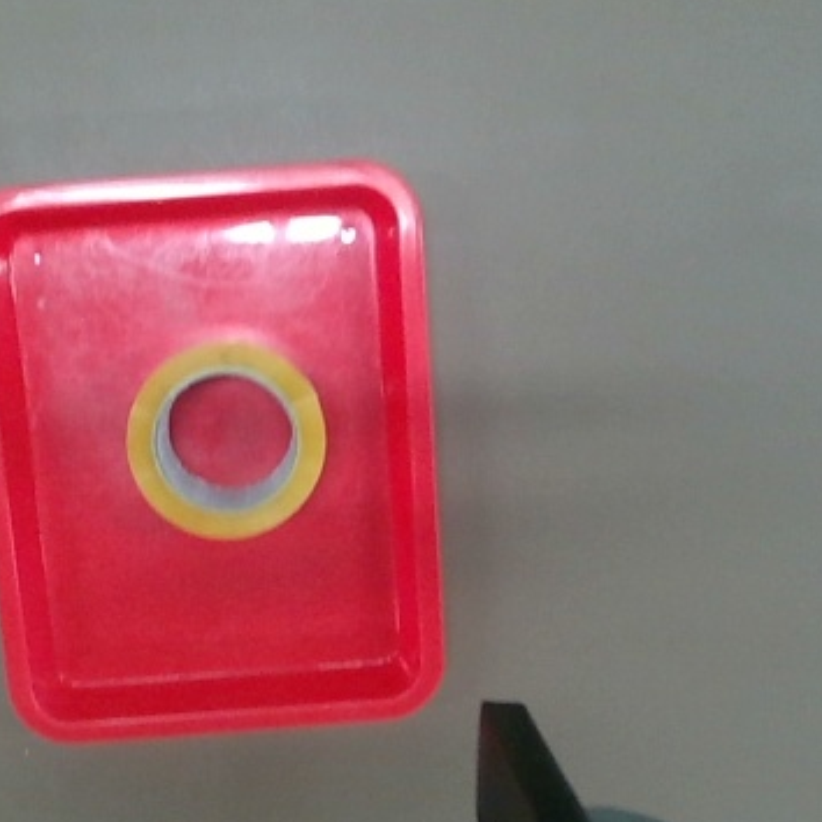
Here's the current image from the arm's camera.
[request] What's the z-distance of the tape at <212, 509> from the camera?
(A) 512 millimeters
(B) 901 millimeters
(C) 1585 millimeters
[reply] A
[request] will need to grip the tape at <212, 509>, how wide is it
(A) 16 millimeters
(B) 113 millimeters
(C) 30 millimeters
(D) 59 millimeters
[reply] B
